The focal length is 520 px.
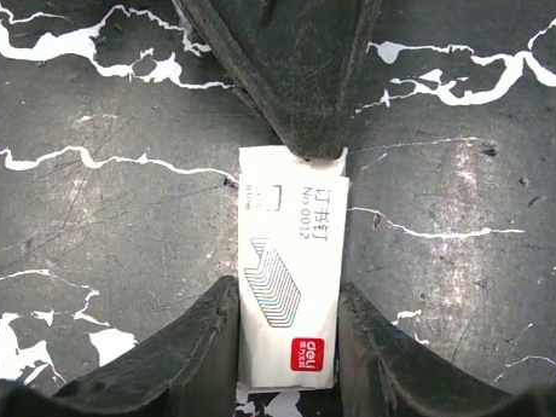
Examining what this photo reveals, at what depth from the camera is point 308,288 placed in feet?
0.432

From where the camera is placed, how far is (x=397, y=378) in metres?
0.077

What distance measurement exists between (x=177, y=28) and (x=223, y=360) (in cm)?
11.0

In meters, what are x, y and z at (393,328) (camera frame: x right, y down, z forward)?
(0.023, 0.024, 0.102)

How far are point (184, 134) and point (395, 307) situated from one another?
0.082 metres

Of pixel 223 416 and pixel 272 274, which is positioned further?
pixel 272 274

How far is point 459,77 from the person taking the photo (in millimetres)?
160

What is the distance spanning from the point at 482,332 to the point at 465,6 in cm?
10.0

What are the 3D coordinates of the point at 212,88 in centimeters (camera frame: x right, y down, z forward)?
(-2.0, -3.7, 16.4)

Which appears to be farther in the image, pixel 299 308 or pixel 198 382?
pixel 299 308

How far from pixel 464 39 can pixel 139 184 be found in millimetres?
110

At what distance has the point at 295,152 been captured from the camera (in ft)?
0.408

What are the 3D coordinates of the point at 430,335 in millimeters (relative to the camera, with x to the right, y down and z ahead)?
(44, 37, 148)

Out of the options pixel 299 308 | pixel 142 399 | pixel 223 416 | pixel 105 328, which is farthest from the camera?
pixel 105 328

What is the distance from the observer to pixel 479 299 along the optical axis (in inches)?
5.86

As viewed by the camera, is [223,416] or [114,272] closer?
[223,416]

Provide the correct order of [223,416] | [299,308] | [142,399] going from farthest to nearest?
[299,308] > [223,416] > [142,399]

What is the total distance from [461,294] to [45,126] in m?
0.136

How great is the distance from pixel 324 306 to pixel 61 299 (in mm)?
80

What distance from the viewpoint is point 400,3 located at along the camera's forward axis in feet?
0.540

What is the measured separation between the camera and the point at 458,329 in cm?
14.8

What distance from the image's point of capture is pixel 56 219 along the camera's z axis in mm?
160

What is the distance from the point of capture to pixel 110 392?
7.1cm
